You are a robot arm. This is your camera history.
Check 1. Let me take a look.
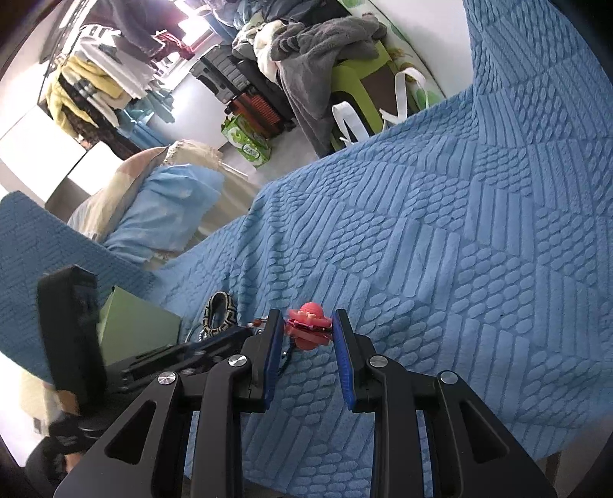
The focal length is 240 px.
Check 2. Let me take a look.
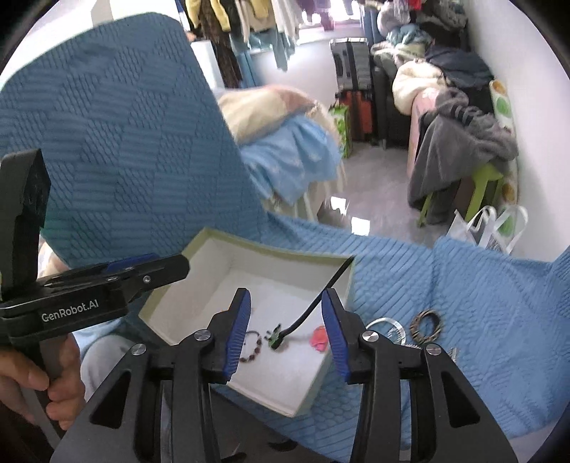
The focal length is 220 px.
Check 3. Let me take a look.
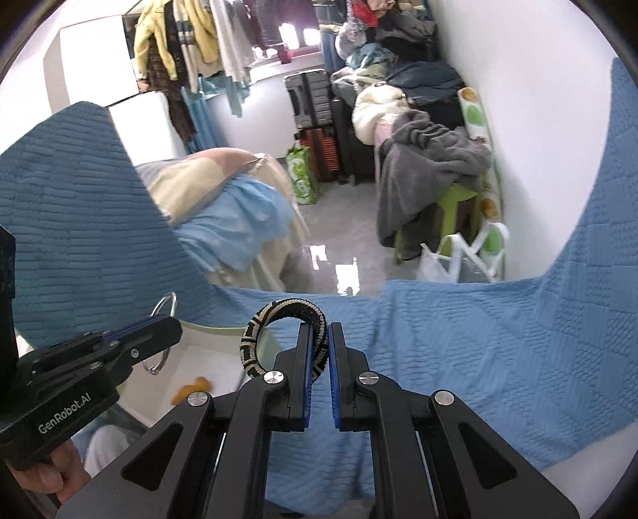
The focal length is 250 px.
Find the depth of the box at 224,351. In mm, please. The camera is 387 mm from the box at 224,351.
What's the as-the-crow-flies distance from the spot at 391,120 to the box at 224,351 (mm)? Straight line: 1008 mm.
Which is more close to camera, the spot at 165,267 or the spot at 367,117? Looks like the spot at 165,267.
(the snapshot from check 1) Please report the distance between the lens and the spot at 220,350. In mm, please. Looks like 154 mm.
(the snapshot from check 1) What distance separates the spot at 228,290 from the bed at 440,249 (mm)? About 221 mm apart.
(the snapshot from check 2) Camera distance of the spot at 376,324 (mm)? I'd estimate 272 mm.
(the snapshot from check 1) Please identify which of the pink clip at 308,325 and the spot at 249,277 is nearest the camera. The pink clip at 308,325 is nearer.
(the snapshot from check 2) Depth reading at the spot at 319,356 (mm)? It's roughly 261 mm from the lens.
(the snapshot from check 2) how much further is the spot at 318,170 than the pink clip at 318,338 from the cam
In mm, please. My estimate is 401 mm.
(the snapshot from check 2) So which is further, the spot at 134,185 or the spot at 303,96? That would be the spot at 303,96.
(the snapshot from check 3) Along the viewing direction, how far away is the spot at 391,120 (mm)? The camera is 856 mm from the spot at 391,120.
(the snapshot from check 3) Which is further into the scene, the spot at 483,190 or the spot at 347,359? The spot at 483,190 is farther.
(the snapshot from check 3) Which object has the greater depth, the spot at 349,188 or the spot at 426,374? I'd go with the spot at 349,188.
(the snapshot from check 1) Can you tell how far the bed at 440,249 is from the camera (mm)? Estimated at 153 mm.
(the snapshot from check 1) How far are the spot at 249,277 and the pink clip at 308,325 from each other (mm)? Looks like 137 mm.
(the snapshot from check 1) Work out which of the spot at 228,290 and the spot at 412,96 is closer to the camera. Going with the spot at 228,290.
